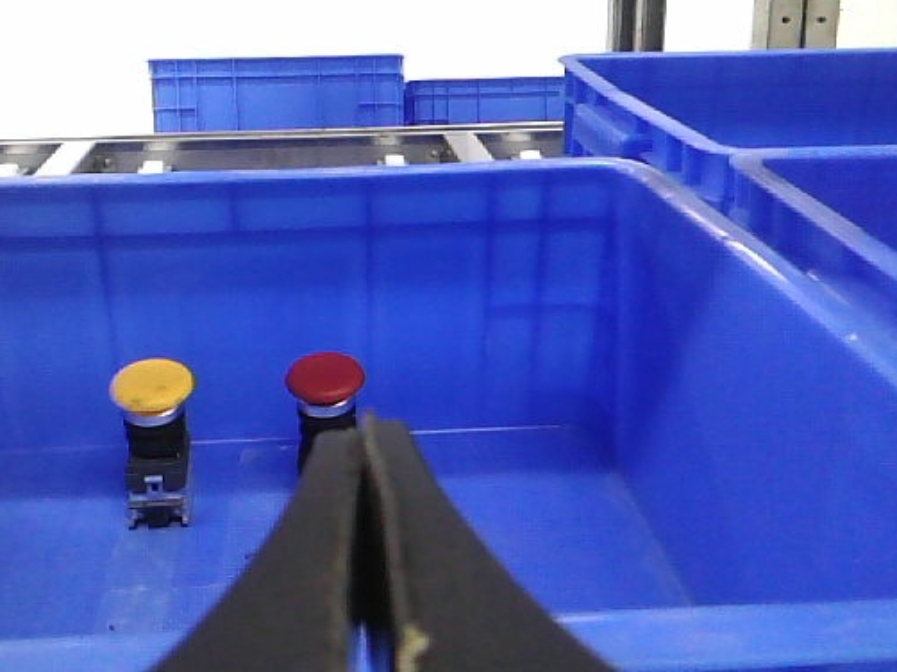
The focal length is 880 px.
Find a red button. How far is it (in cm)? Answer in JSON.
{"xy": [326, 379], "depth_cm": 42.3}
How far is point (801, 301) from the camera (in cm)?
30.2
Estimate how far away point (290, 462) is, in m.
0.48
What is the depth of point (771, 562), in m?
0.32
